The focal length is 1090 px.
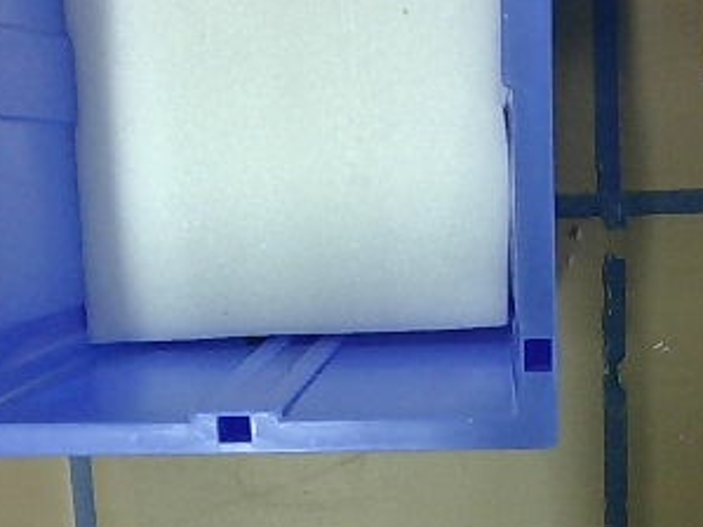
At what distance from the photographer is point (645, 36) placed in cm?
44.0

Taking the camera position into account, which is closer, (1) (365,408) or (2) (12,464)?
(1) (365,408)

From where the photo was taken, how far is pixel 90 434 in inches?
13.85

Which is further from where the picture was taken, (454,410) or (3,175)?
(3,175)

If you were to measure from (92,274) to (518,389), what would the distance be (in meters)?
0.20

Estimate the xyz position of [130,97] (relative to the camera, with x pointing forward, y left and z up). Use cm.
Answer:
(44.0, 8.6, 6.5)

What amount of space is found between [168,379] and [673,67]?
235 millimetres

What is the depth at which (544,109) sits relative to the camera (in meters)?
0.32

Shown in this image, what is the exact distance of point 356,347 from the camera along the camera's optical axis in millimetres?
430

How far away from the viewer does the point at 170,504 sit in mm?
493

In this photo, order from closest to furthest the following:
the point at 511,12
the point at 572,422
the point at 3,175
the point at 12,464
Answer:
1. the point at 511,12
2. the point at 3,175
3. the point at 572,422
4. the point at 12,464

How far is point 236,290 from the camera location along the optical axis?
440 mm

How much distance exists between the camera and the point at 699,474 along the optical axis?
17.90 inches

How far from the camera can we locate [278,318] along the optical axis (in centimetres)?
43.9

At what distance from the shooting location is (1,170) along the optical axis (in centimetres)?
38.8

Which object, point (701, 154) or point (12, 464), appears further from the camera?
point (12, 464)

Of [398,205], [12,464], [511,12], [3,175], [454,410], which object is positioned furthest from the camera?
[12,464]

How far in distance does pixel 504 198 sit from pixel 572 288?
58mm

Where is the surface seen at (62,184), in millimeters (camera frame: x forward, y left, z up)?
(432, 111, 30)

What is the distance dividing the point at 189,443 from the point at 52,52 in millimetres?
171

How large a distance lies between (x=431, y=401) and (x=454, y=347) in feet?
0.24

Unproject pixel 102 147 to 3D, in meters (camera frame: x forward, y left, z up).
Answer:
(0.443, 0.098, 0.046)

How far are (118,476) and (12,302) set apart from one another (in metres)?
0.13
